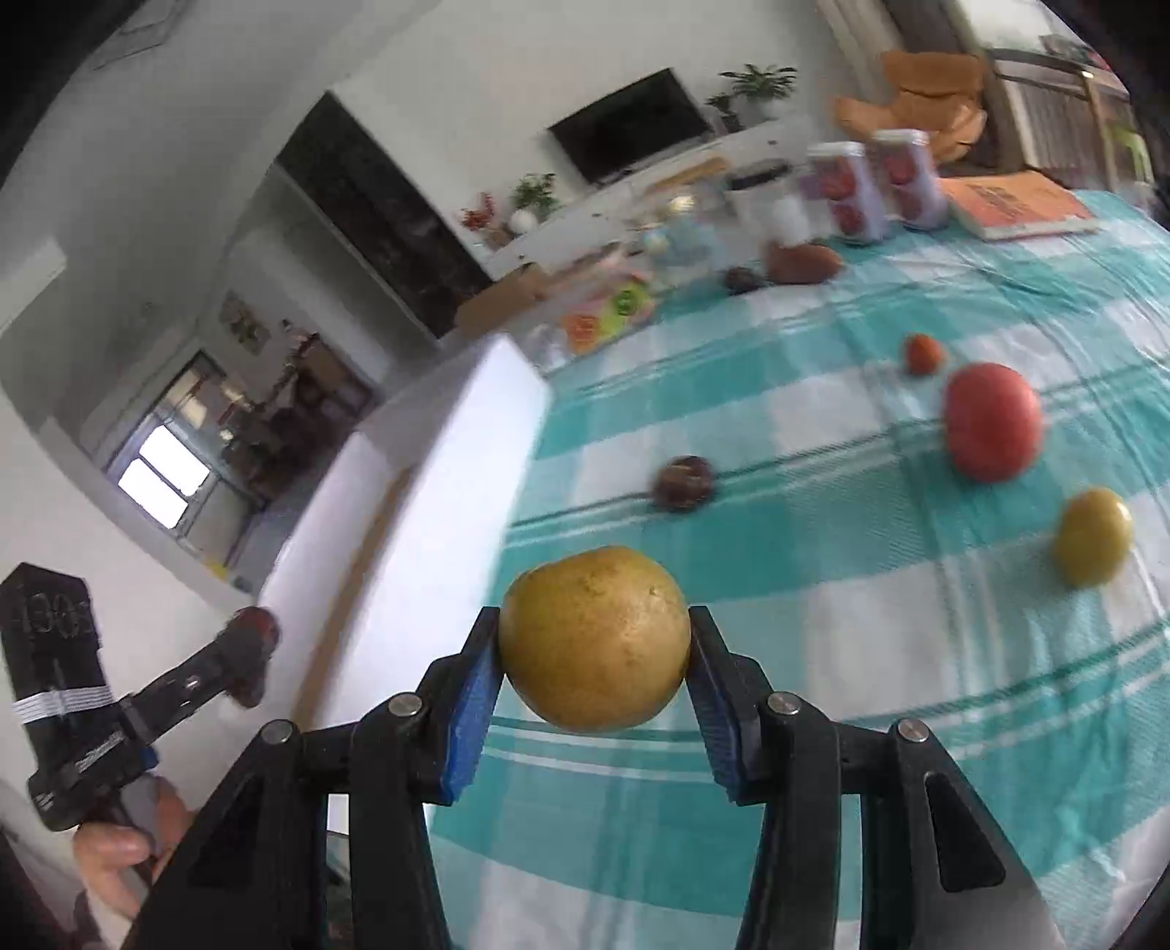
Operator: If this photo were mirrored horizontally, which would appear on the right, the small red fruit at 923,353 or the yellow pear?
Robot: the yellow pear
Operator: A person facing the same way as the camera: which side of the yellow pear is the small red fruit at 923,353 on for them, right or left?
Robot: right
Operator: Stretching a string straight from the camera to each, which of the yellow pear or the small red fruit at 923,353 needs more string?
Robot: the small red fruit
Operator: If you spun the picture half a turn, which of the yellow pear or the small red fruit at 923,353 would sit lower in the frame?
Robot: the small red fruit
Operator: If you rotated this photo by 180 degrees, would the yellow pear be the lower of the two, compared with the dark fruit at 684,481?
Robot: no
